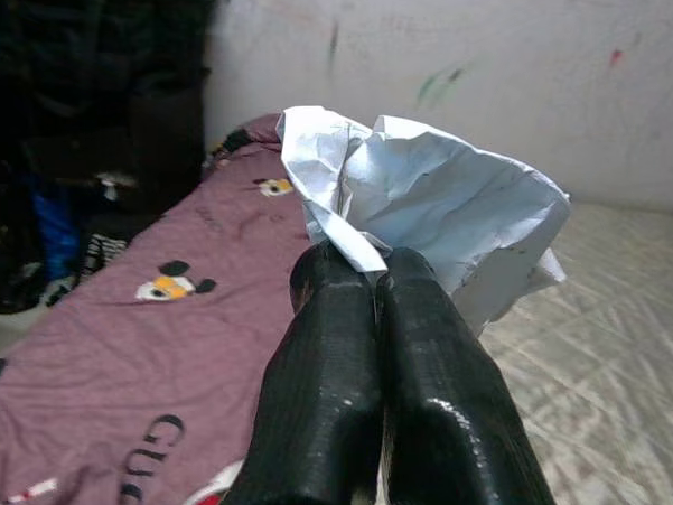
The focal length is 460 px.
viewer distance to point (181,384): 573 mm
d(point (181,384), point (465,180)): 549 mm
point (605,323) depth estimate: 797 mm
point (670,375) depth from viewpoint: 694 mm
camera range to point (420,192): 108 mm
